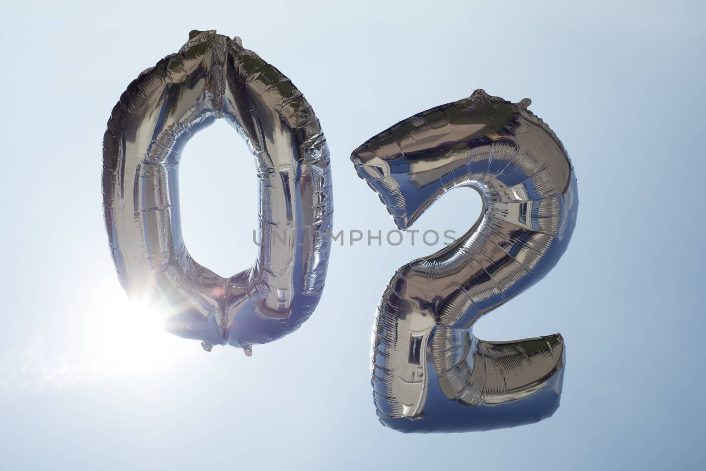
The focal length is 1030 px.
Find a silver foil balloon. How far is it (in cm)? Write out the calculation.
Location: (470, 267)
Endpoints: (456, 431), (482, 92)
Size in pixels = sqrt((482 - 456)^2 + (431 - 92)^2) = 340 px
True size ≈ 84.0 cm
Depth = focal length * true size / size in pixels = 1030 * 84.0 / 340 = 254.5 cm
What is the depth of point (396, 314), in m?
2.586
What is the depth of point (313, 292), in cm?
262.7
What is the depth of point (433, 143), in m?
2.399
